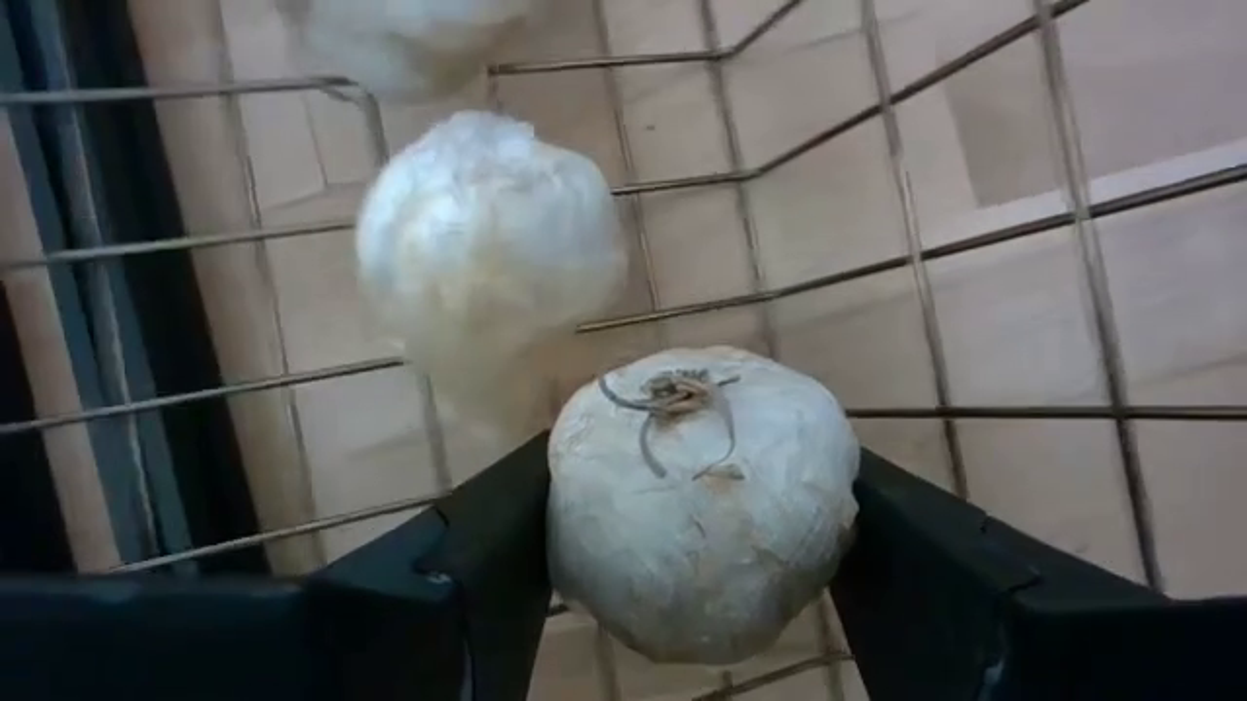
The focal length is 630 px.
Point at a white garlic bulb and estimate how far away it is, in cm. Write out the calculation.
Pixel: (704, 507)
Opposite edges: (698, 662), (707, 349)
Span in the image = √((707 − 698)² + (662 − 349)²) = 313 px
Actual span ≈ 4.2 cm
Depth = focal length × actual span ÷ span in the image = 630 × 4.2 ÷ 313 = 8.5 cm
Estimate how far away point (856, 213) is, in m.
0.14
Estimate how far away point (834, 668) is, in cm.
14.8
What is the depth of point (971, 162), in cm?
14.1
